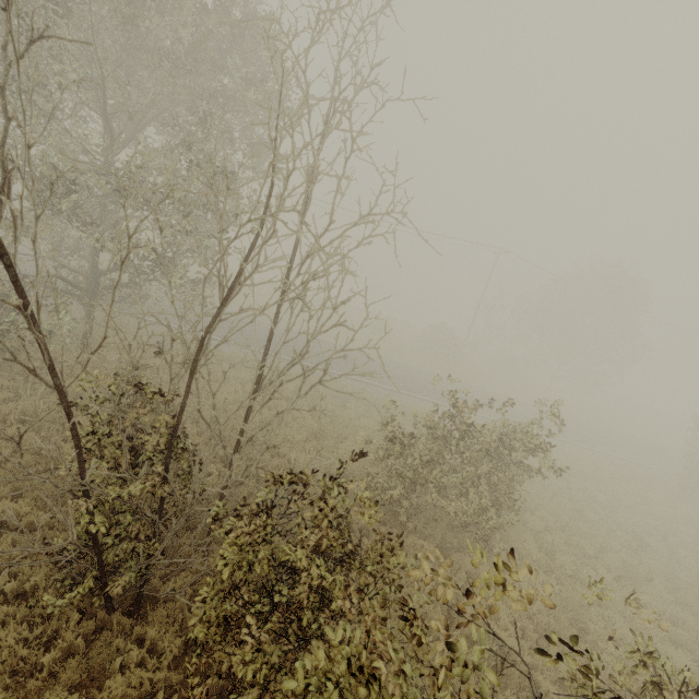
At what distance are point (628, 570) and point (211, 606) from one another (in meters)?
13.7

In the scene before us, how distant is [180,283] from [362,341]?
70.4 feet

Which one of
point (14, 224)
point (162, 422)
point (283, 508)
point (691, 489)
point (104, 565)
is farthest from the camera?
point (691, 489)

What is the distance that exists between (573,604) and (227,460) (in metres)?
9.79

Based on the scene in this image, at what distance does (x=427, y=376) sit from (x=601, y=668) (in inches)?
930

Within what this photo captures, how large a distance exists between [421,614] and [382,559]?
5.35 m

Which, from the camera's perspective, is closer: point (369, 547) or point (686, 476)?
point (369, 547)

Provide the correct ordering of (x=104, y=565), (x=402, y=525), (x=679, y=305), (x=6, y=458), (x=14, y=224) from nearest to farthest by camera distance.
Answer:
(x=14, y=224) → (x=6, y=458) → (x=104, y=565) → (x=402, y=525) → (x=679, y=305)

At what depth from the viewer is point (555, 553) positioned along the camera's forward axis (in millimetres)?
11305

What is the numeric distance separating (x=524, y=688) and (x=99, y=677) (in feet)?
25.7

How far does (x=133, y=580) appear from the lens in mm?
5770

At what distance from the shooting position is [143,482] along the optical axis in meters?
5.12

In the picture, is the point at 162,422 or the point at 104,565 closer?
the point at 162,422

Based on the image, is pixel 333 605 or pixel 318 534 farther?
pixel 318 534

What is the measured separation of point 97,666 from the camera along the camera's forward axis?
5449 mm

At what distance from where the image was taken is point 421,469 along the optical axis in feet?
31.9

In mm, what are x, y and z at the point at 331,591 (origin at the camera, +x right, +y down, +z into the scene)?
(-220, 2953, 4266)

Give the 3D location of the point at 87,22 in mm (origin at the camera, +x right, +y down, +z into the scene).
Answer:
(-6736, -8423, 9000)
